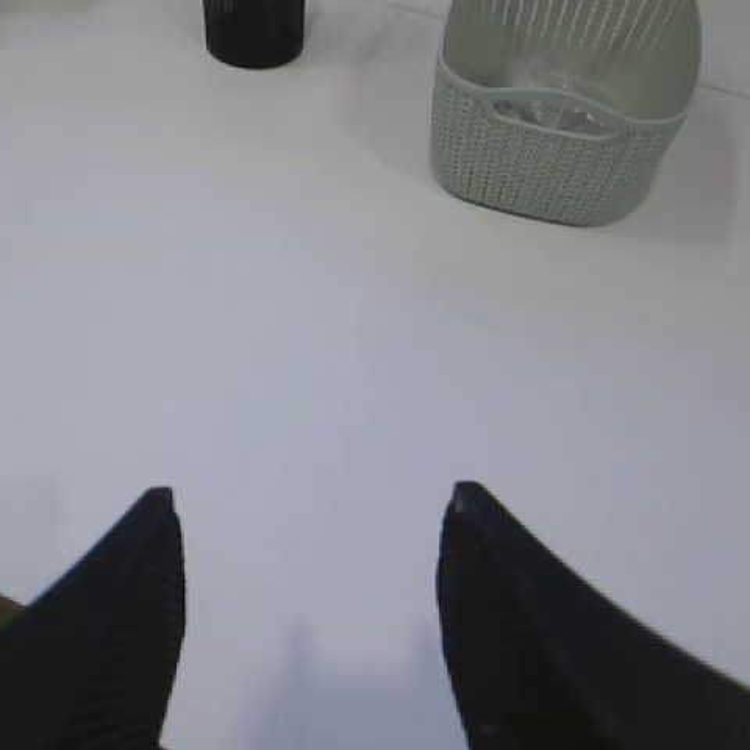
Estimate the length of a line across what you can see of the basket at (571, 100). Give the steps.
Physical size ≈ 14.4 cm
Edges: (433, 113), (685, 113)
Apparent size = 685 - 433 = 252 px
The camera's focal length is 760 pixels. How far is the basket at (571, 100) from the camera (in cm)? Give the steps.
Depth = focal length * physical size / apparent size = 760 * 14.4 / 252 = 43.4 cm
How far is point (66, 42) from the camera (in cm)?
61.3
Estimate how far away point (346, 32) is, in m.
0.642
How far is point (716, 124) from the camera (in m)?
0.580
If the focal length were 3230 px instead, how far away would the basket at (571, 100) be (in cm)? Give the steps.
Depth = focal length * physical size / apparent size = 3230 * 14.4 / 252 = 184.6 cm
